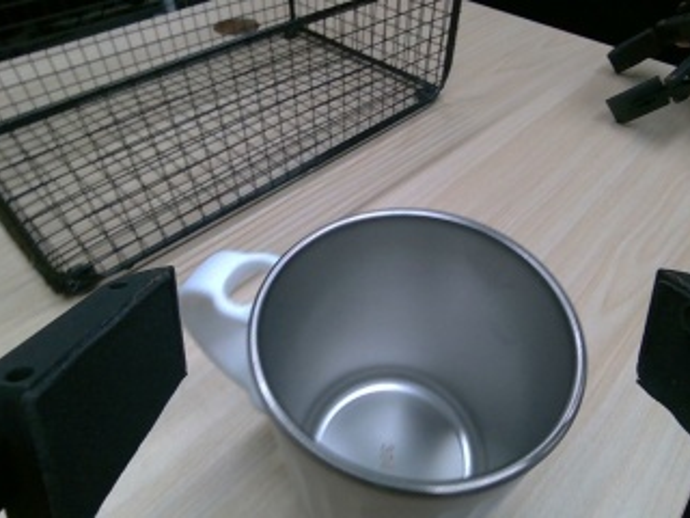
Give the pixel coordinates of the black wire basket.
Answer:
(180,119)

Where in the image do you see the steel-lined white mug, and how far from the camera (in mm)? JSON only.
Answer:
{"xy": [419, 357], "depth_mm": 199}

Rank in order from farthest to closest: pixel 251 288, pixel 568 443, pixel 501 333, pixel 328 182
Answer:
pixel 328 182
pixel 251 288
pixel 568 443
pixel 501 333

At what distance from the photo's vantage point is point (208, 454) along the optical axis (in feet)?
0.657

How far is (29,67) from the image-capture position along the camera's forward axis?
17.72 inches

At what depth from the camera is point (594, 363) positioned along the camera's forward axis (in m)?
0.227

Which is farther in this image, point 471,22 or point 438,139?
point 471,22

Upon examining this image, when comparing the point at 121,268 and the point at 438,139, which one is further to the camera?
the point at 438,139

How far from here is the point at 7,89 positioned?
419 millimetres

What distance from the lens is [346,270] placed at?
0.545 feet

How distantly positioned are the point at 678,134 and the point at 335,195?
0.946ft

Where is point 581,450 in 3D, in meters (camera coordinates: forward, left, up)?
(0.197, -0.103, -0.083)

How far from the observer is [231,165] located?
33.8cm

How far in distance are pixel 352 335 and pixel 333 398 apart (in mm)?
34

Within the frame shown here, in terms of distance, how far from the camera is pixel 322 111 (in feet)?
1.269

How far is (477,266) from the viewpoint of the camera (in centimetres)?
15.6

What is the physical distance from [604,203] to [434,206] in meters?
0.117

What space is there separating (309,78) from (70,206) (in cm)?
22.6

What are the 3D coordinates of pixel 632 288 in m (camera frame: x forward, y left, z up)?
(0.258, -0.165, -0.017)
